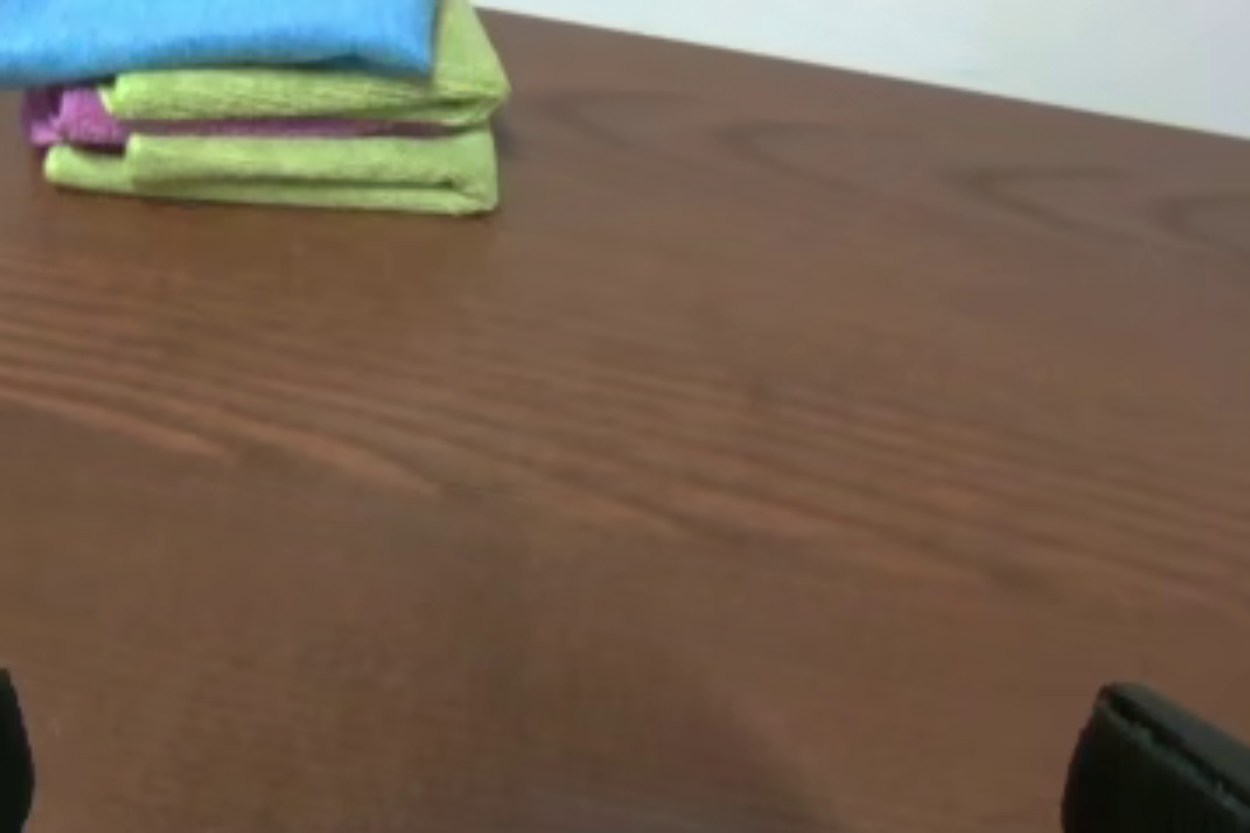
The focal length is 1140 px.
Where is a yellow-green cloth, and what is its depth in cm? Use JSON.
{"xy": [372, 173], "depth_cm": 42.9}
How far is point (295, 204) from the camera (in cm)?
43.4
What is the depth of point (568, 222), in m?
0.453
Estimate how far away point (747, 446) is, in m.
0.361
